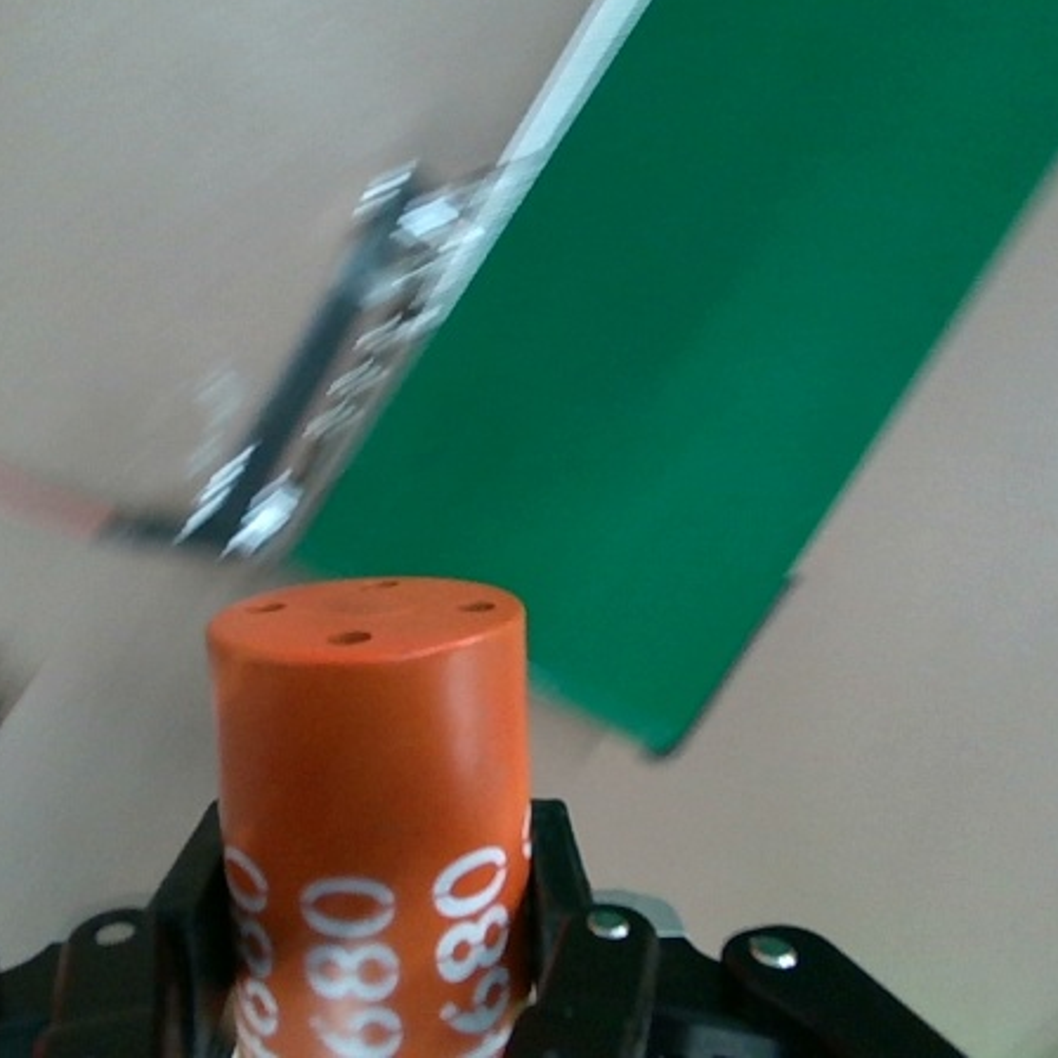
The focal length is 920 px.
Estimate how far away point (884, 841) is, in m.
0.444
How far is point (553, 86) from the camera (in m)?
0.319
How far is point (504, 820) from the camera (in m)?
0.124
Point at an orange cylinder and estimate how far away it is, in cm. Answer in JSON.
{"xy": [369, 697], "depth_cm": 11.3}
